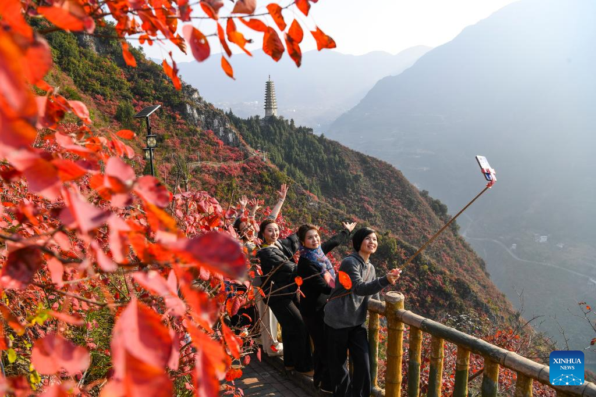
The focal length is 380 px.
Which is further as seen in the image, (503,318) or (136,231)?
(503,318)

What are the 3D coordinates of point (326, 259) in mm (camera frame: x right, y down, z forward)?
(228, 494, 3029)

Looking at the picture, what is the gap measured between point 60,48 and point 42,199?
25212 mm

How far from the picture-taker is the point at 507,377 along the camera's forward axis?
652 cm

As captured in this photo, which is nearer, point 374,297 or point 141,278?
point 141,278

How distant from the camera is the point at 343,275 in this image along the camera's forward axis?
247 cm

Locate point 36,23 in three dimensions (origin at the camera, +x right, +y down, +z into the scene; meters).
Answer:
(-13.07, -8.75, 18.73)

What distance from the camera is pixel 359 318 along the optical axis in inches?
104

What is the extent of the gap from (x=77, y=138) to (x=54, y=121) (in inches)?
11.5

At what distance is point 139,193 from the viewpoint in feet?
1.65

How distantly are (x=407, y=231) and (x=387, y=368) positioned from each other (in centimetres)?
2772

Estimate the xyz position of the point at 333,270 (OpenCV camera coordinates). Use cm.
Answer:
(30, 60, 314)

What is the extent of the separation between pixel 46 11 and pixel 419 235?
30041 millimetres

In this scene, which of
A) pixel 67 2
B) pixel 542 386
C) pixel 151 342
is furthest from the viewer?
pixel 542 386

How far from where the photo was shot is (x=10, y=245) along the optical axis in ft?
2.40

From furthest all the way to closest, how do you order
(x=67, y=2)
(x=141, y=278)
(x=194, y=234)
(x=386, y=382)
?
(x=386, y=382) > (x=194, y=234) > (x=67, y=2) > (x=141, y=278)

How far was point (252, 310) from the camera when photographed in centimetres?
381

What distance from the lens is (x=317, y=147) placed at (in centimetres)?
3572

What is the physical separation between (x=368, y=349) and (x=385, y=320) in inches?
475

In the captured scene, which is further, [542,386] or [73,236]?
[542,386]

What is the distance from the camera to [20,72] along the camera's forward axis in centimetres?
32

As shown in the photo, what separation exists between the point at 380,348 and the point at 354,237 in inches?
223

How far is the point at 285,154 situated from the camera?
33.8 metres
